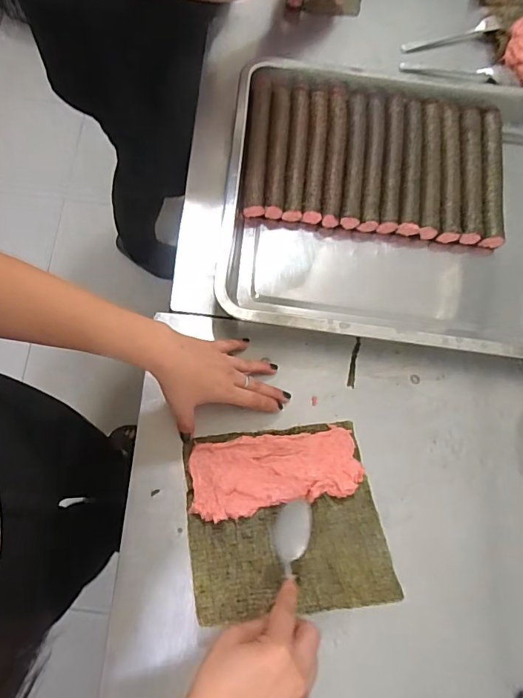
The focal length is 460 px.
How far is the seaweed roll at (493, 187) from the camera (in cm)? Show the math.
Edges: (495, 109), (491, 249)
Actual size ≈ 18.8 cm
Size in pixels = √((495 - 491)² + (249 - 109)²) = 140 px
Depth = focal length · actual size / size in pixels = 460 · 18.8 / 140 = 61.8 cm
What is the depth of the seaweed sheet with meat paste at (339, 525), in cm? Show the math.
Edges: (188, 540), (379, 514)
Actual size ≈ 20.1 cm
Size in pixels = √((379 - 188)² + (540 - 514)²) = 193 px
Depth = focal length · actual size / size in pixels = 460 · 20.1 / 193 = 47.9 cm
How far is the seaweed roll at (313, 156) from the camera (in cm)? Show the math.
Edges: (320, 88), (310, 224)
Actual size ≈ 18.3 cm
Size in pixels = √((320 - 310)² + (224 - 88)²) = 136 px
Depth = focal length · actual size / size in pixels = 460 · 18.3 / 136 = 61.9 cm
